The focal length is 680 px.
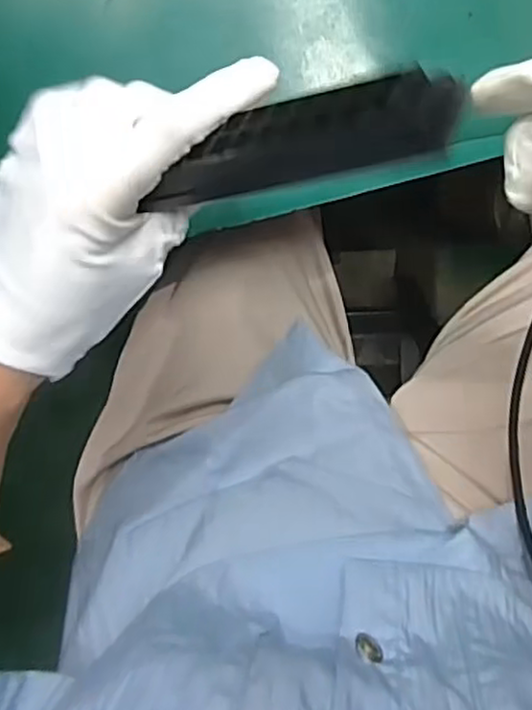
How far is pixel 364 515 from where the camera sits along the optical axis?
413 mm

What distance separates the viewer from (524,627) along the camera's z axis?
36.1 cm

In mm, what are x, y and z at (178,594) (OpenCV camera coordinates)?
(-42, 105, 357)

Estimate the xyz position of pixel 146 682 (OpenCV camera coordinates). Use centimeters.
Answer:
(-4.3, 10.9, 27.4)

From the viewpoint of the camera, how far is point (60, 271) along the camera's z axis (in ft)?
0.837

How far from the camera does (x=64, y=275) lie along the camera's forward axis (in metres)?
0.256

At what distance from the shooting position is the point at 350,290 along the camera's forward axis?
1176 millimetres

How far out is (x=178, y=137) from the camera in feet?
0.791

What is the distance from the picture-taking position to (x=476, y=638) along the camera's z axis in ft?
1.089

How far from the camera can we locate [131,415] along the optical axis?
19.01 inches

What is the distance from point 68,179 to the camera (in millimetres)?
248
